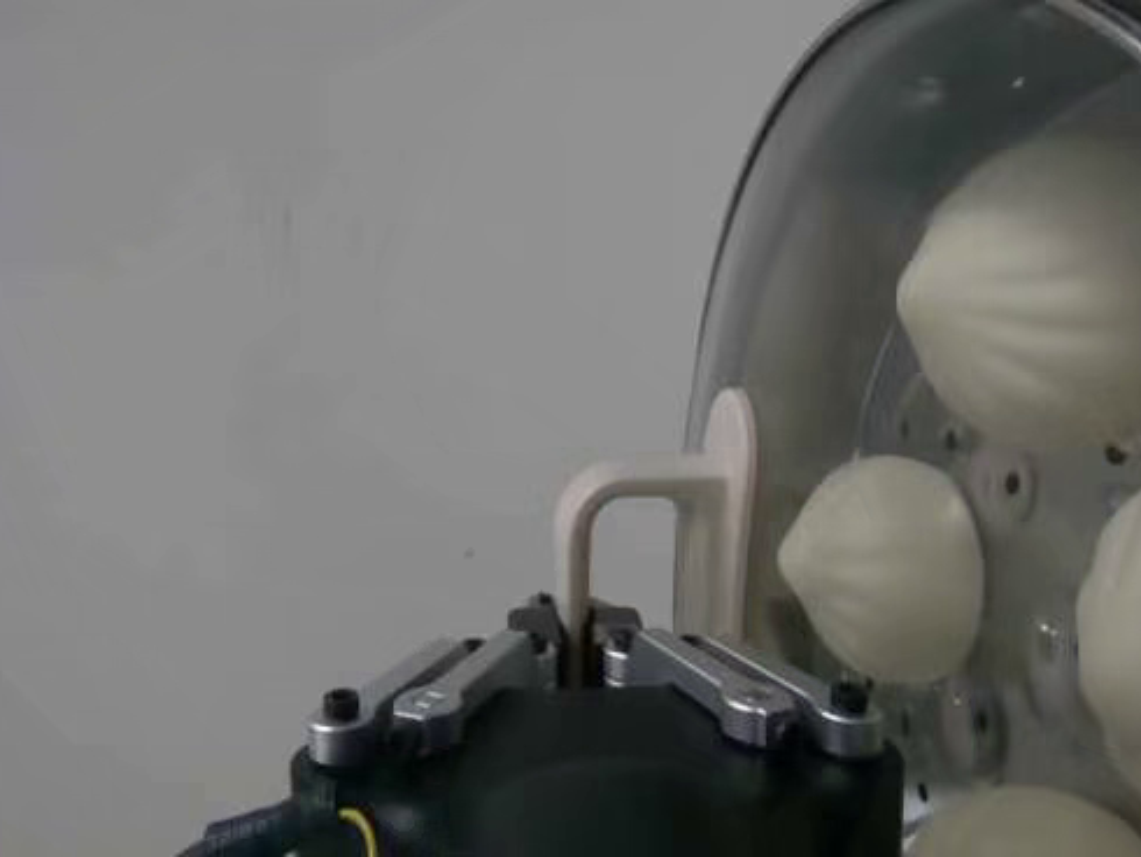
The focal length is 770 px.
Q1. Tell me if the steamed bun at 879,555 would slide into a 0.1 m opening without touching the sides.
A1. Yes.

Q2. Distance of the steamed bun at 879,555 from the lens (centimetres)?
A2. That's 23.9 cm.

